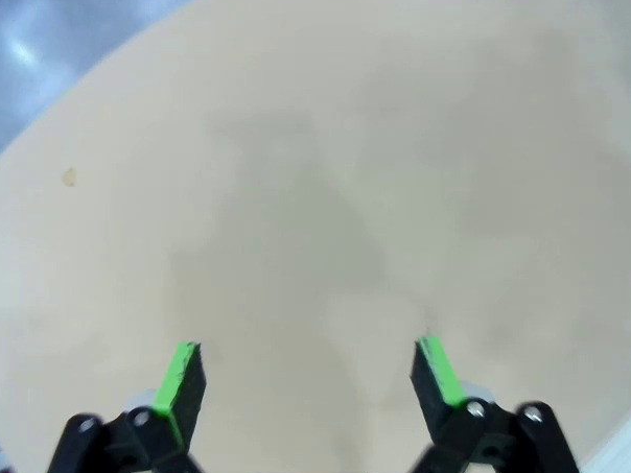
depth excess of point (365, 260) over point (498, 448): 0.190 metres
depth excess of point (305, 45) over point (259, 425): 0.043 metres
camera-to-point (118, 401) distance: 0.270 metres
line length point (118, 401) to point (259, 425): 0.124 metres
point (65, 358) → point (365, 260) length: 0.277 metres
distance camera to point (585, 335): 0.262 metres
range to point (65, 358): 0.277 metres
